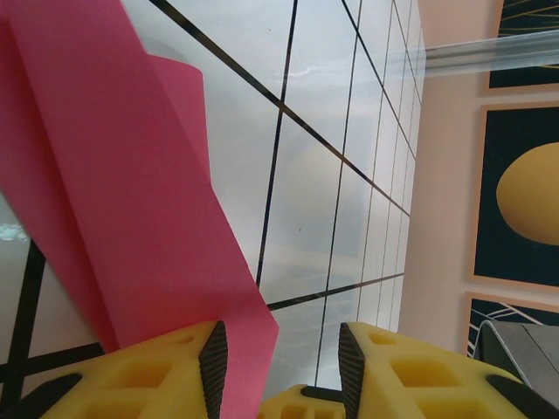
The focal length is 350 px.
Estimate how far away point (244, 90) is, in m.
0.14
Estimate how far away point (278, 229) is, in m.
0.18
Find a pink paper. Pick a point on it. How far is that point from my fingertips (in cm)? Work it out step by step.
Where the fingertips would meet: at (283, 337), depth ≈ 9.4 cm
Pink paper: at (169, 265), depth ≈ 9.8 cm
Forward = object depth − fingertip depth = 9.8 − 9.4 = 0.4 cm
Right of the fingertips ≈ -3.2 cm
Down from the fingertips ≈ -1.9 cm
Straight-line distance = √(forward² + right² + down²) = √(0.4² + (-3.2)² + (-1.9)²) = 3.7 cm
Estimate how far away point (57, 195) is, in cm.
8.0
